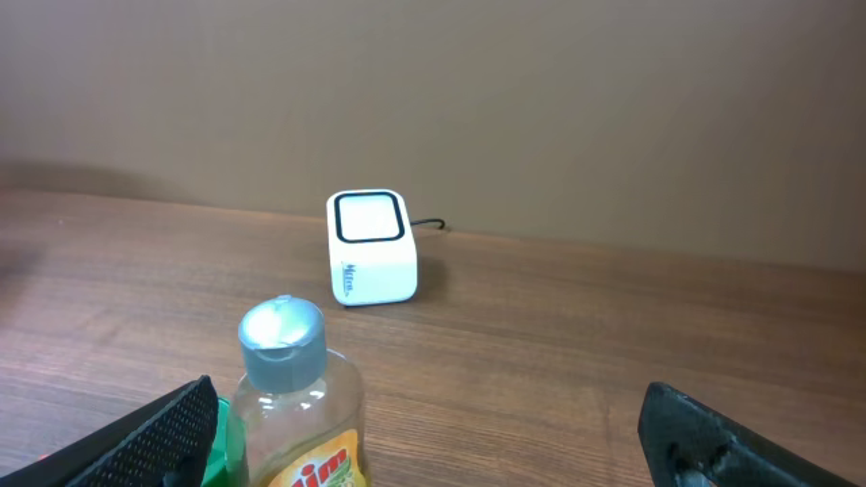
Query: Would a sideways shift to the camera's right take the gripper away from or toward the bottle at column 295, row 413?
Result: away from
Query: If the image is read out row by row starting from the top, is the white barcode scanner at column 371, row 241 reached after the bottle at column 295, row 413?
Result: no
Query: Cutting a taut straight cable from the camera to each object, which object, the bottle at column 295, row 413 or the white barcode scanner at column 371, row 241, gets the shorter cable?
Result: the bottle
